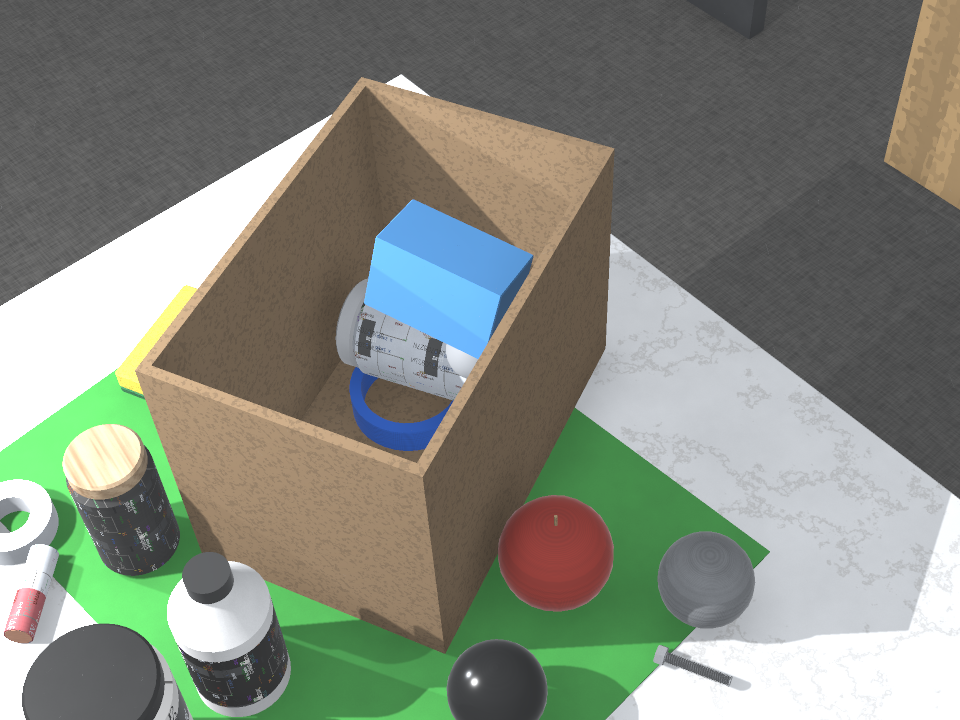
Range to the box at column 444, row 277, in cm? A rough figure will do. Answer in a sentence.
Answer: Measured from the camera, the box at column 444, row 277 is 95 cm away.
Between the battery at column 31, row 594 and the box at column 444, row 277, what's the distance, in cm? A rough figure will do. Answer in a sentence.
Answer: The segment joining the battery at column 31, row 594 and the box at column 444, row 277 has a length of 38 cm.
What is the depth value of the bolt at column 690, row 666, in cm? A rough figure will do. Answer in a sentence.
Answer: The bolt at column 690, row 666 sits 97 cm from the camera.
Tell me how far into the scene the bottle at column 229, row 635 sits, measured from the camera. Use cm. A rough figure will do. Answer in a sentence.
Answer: Along the camera's viewing axis, the bottle at column 229, row 635 is 90 cm out.
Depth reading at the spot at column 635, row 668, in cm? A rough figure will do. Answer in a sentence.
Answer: The range from the camera to the spot at column 635, row 668 is 99 cm.
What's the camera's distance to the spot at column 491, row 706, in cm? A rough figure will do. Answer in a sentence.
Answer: The spot at column 491, row 706 lies at roughly 91 cm from the camera.
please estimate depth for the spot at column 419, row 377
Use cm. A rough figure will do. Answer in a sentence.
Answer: From the lens, the spot at column 419, row 377 is about 106 cm away.
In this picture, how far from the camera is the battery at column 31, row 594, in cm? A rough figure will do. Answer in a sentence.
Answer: In this image, the depth of the battery at column 31, row 594 is roughly 102 cm.
